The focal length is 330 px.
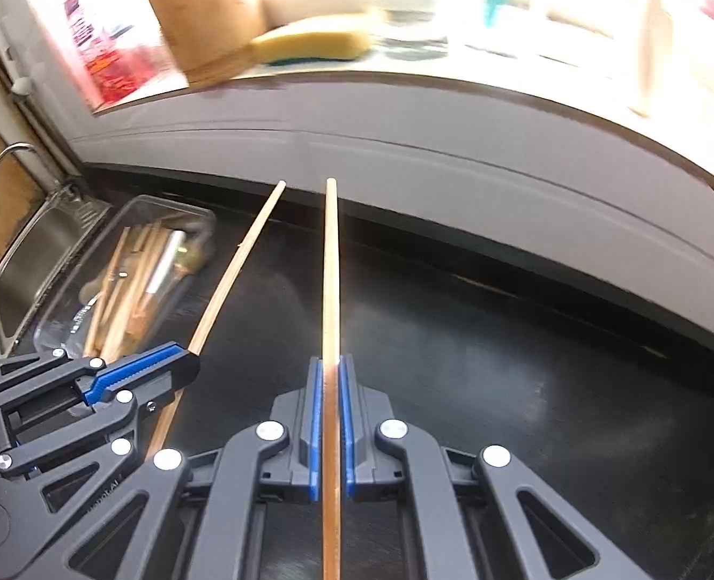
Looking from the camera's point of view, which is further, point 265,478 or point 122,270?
point 122,270

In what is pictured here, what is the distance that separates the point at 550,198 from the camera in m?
0.198

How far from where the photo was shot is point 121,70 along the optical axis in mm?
310

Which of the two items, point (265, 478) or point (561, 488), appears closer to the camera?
point (265, 478)

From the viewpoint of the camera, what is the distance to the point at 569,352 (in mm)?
238

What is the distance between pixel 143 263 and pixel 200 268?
0.092 m

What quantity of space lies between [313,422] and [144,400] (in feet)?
0.301

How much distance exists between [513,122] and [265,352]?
0.874ft

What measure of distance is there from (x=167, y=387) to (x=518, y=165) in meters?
0.247

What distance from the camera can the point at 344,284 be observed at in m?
0.309

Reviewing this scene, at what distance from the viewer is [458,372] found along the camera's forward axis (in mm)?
249

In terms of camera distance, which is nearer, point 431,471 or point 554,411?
point 431,471

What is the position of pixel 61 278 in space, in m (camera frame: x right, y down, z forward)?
(-0.520, -0.019, 0.408)

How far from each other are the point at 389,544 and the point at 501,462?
18.6cm

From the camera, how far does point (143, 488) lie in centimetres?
5.1

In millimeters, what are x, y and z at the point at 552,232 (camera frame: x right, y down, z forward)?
(153, -43, 221)

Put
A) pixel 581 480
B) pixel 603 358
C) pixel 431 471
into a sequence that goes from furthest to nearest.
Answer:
pixel 603 358 → pixel 581 480 → pixel 431 471

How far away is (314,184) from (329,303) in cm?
21.3

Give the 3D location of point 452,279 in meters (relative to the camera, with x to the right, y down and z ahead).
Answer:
(0.088, -0.010, 0.294)

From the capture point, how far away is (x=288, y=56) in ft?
0.686

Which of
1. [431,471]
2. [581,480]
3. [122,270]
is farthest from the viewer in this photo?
[122,270]

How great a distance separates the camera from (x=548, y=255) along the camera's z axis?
0.240 m

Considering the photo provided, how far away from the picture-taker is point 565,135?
154 millimetres
